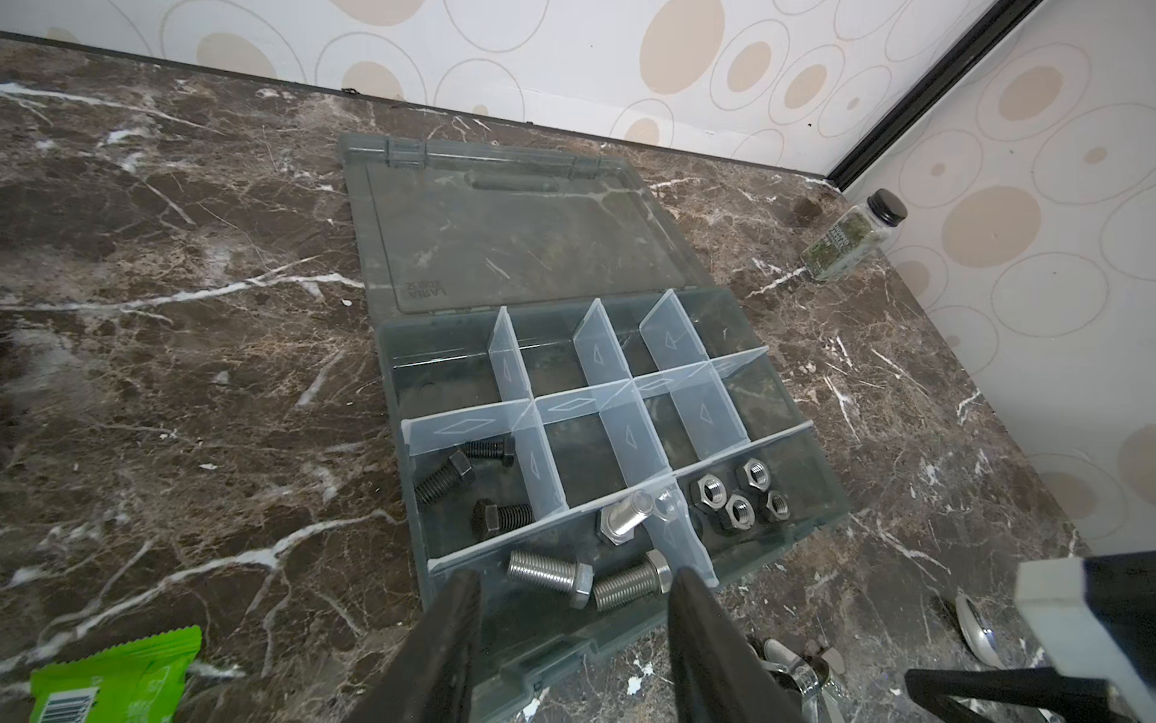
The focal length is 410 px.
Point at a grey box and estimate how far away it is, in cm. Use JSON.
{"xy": [550, 657], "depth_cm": 20.1}
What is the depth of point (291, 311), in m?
0.272
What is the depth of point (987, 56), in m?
0.569
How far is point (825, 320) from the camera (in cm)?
49.1
